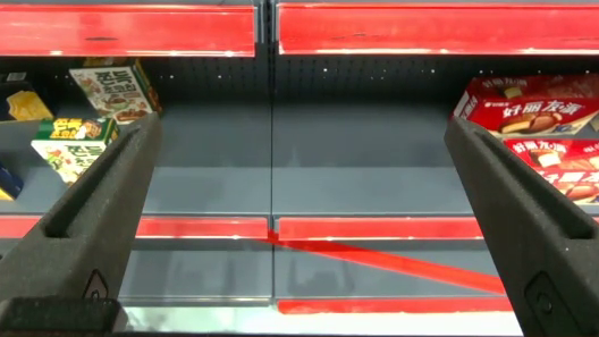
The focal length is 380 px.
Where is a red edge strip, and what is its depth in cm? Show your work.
Pixel: (15, 30)
Edge pixels: (86, 5), (86, 54)
Size in pixels = 54 - 5 = 49 px
Actual size ≈ 3.9 cm
Distance = focal length × actual size / size in pixels = 380 × 3.9 / 49 = 30.2 cm
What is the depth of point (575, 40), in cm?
34.1
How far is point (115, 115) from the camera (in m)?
0.710
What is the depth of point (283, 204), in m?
0.661
